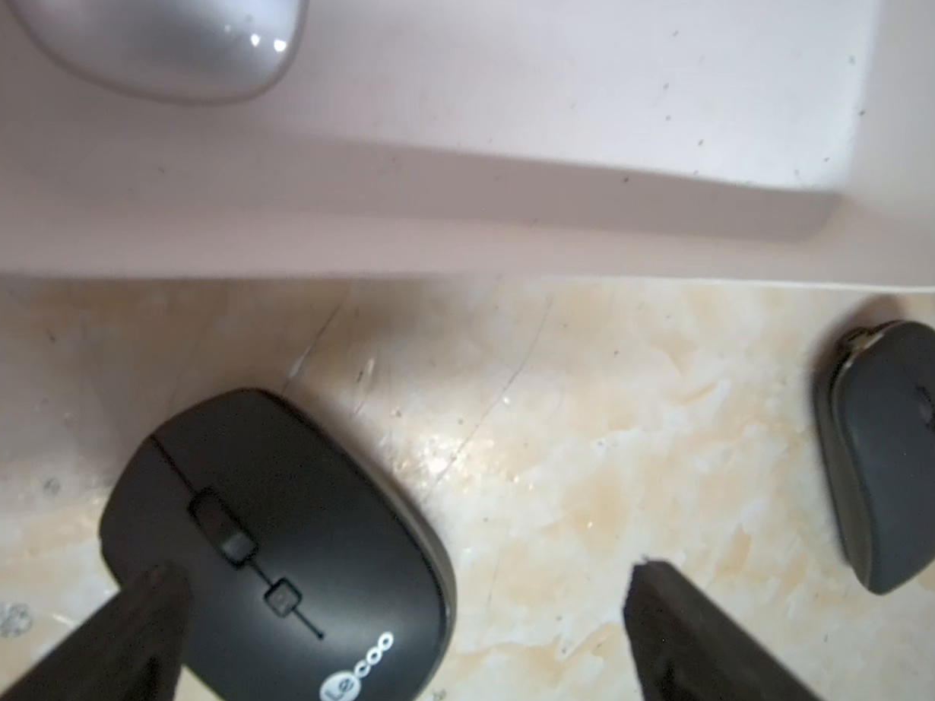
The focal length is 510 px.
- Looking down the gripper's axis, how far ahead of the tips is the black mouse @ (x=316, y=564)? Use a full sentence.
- The approach-axis offset between the TCP and the black mouse @ (x=316, y=564) is 1.7 cm.
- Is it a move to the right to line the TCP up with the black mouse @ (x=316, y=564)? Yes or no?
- No.
